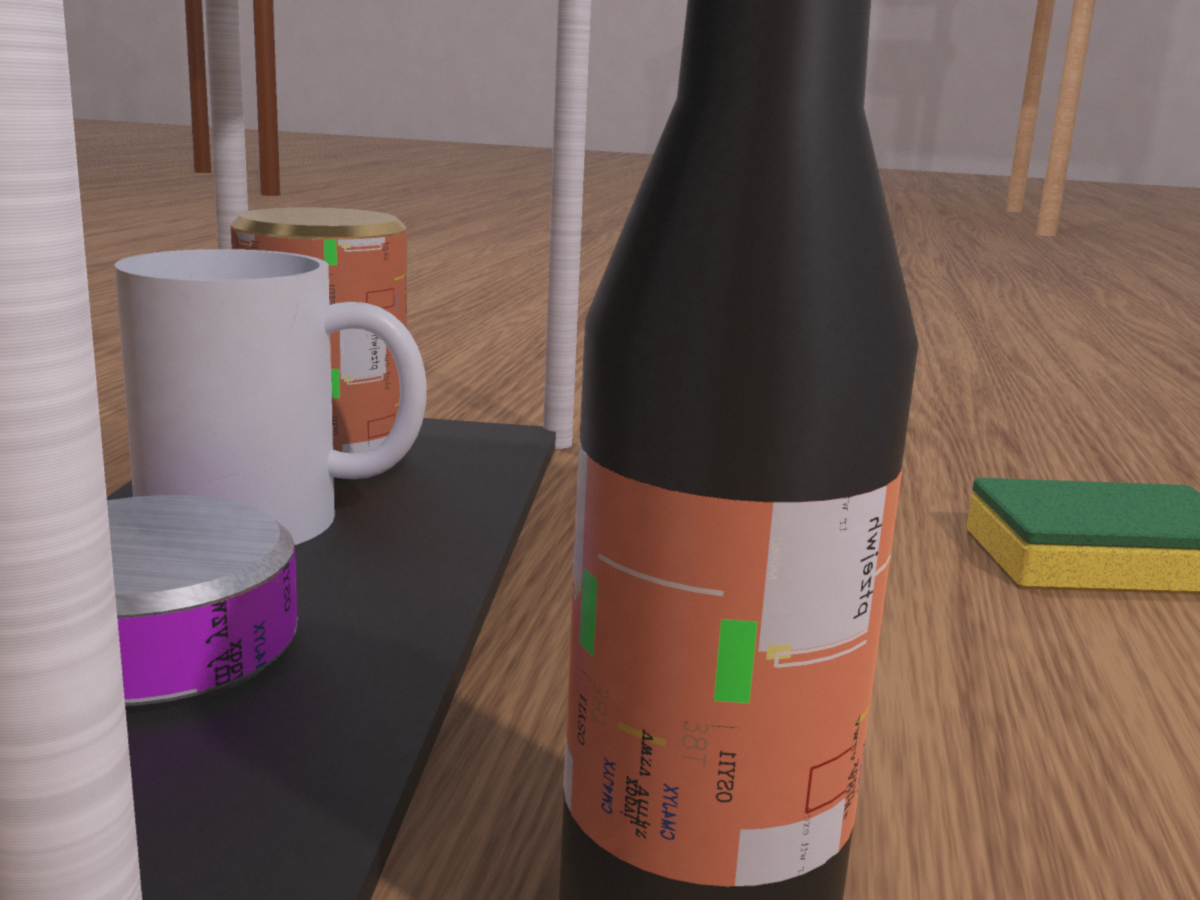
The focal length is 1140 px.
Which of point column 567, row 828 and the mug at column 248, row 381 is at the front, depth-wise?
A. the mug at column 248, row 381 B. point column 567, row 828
B

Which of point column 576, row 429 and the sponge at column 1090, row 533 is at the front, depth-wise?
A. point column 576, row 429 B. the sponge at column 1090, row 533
B

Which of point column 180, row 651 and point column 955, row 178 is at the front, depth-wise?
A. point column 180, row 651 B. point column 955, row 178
A

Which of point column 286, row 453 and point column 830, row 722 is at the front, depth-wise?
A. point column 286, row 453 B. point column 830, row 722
B

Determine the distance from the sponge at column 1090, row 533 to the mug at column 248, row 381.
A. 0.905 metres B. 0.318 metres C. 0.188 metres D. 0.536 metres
B

